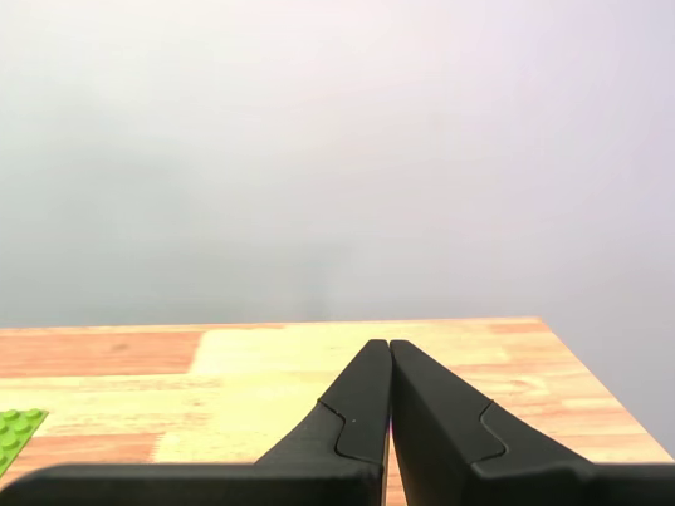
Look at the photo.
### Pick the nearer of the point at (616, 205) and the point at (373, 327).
the point at (373, 327)

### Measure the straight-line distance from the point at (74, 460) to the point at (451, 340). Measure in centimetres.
roughly 33.5 cm

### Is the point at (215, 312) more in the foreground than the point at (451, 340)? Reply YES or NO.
NO

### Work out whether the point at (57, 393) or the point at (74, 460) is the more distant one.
the point at (57, 393)

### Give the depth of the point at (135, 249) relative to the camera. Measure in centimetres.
roughly 103.1 cm

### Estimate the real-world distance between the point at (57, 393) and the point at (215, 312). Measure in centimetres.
roughly 68.2 cm

